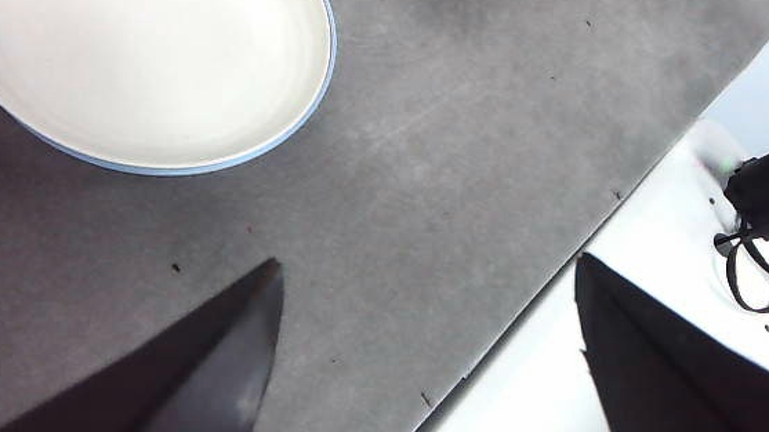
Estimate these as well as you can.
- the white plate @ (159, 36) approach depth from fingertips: 0.230 m
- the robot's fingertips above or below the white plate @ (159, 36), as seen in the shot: Below
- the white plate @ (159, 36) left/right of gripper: Left
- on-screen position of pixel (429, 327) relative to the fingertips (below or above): Below
